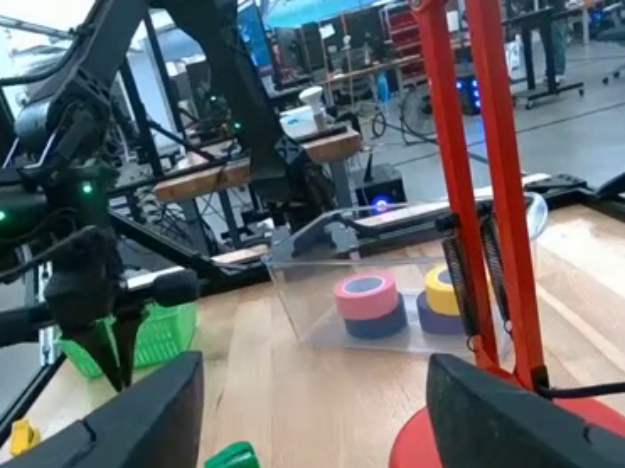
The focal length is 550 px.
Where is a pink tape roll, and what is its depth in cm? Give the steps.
Pixel: (366, 293)
Endpoints: (335, 302), (396, 290)
Size in the image = √((396 - 335)² + (302 - 290)²) = 62 px
Real size ≈ 5.7 cm
Distance = focal length × real size / size in the image = 550 × 5.7 / 62 = 50.6 cm
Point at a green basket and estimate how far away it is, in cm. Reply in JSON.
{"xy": [167, 327], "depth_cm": 59.8}
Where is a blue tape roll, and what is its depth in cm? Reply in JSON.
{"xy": [381, 327], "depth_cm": 49.8}
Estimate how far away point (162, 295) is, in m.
0.499
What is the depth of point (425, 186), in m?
3.383
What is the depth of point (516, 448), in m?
0.075
